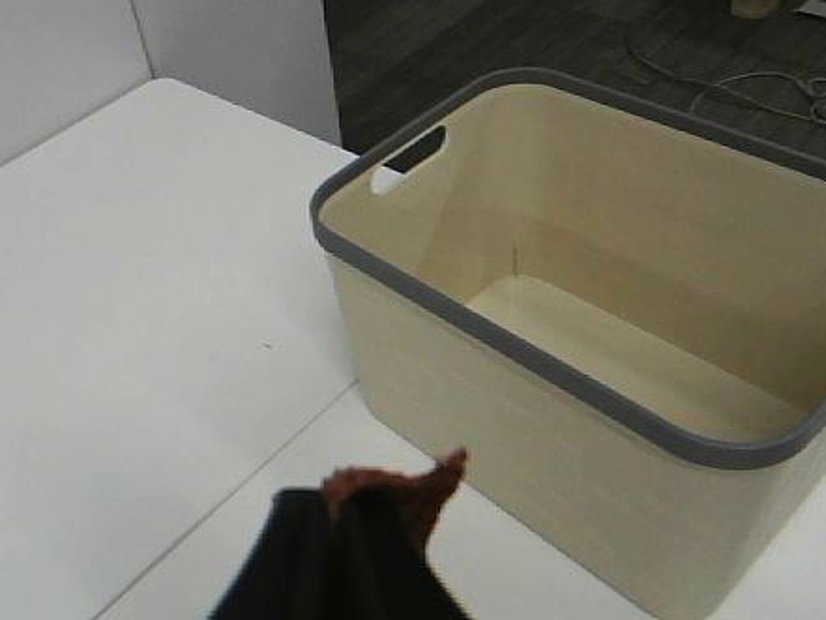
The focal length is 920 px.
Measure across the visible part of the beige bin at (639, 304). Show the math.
True size ~ 30.1 cm
Edges: (470, 472), (717, 128)
Apparent size = sqrt((717 - 470)**2 + (472 - 128)**2) = 423 px
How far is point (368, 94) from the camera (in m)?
2.608
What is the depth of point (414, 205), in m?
0.751
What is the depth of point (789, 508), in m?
0.598
